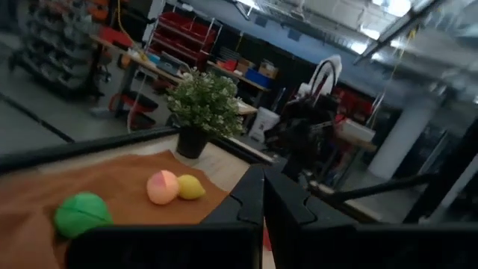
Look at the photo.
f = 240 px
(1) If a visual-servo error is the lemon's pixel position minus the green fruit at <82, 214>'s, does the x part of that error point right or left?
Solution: Right
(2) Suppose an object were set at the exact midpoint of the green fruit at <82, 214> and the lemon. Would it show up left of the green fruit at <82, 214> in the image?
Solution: No
